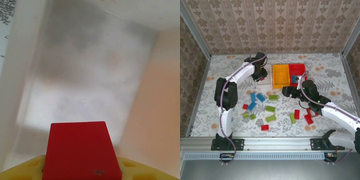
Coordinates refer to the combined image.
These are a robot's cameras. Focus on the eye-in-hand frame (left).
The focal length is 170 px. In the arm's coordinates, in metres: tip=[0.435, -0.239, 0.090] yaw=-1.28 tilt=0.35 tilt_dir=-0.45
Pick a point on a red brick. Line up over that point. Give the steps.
Red brick: at (79, 155)
Spot straight below the gripper: (81, 165)
Error right in the image ≈ -0.005 m
Error up in the image ≈ 0.015 m
Image right, in the arm's axes = (cos(yaw), sin(yaw)) = (cos(-1.28), sin(-1.28)) = (0.287, -0.958)
Image up, in the arm's axes = (-sin(yaw), cos(yaw)) = (0.958, 0.287)
Move = error right · image right + error up · image up = -0.005 · (0.287, -0.958) + 0.015 · (0.958, 0.287) = (0.013, 0.009) m
Target = tip + move = (0.435, -0.239) + (0.013, 0.009) = (0.448, -0.230) m
Length of the move = √(0.013² + 0.009²) = 0.016 m
Lined up already (within 0.02 m)? 0.016 < 0.02, so yes
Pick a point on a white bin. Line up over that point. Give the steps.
White bin: at (27, 82)
Spot straight below the gripper: (81, 165)
Error right in the image ≈ -0.030 m
Error up in the image ≈ 0.043 m
Image right, in the arm's axes = (cos(yaw), sin(yaw)) = (cos(-1.28), sin(-1.28)) = (0.287, -0.958)
Image up, in the arm's axes = (-sin(yaw), cos(yaw)) = (0.958, 0.287)
Move = error right · image right + error up · image up = -0.030 · (0.287, -0.958) + 0.043 · (0.958, 0.287) = (0.033, 0.041) m
Target = tip + move = (0.435, -0.239) + (0.033, 0.041) = (0.468, -0.198) m
Length of the move = √(0.033² + 0.041²) = 0.053 m
Lined up already (within 0.02 m)? 0.053 ≥ 0.02, so no
